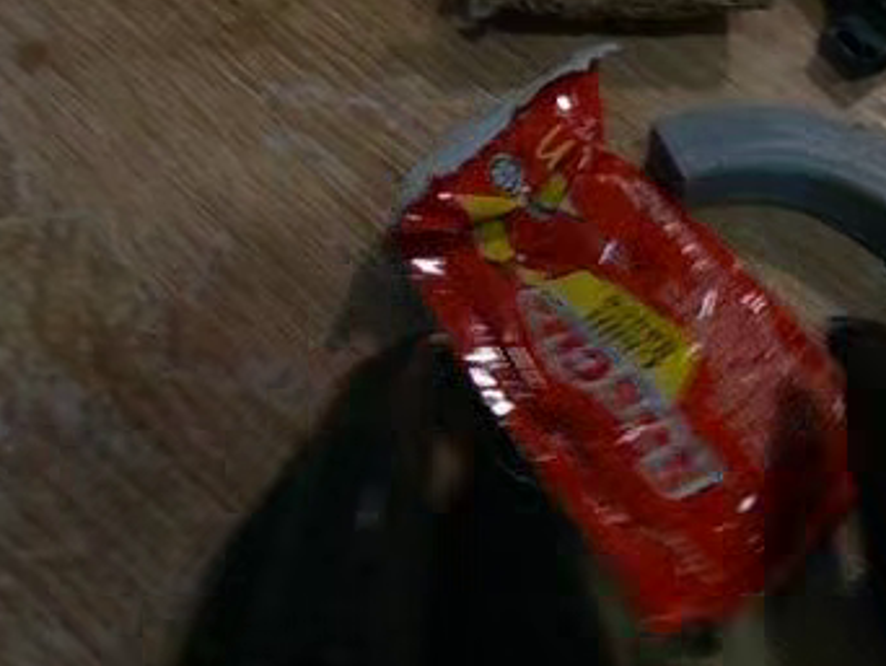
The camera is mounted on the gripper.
Do you know how wide the red snack wrapper at (669,402) is?
1. 0.7 centimeters 2. 0.3 centimeters 3. 3.1 centimeters 4. 1.5 centimeters
Answer: 3. 3.1 centimeters
How long is the red snack wrapper at (669,402), as best you can tell?
1. 5.6 centimeters 2. 2.7 centimeters
Answer: 1. 5.6 centimeters
What distance is the red snack wrapper at (669,402) from the camera at?
1. 5.5 centimeters 2. 1.4 centimeters 3. 10.7 centimeters 4. 2.8 centimeters
Answer: 3. 10.7 centimeters
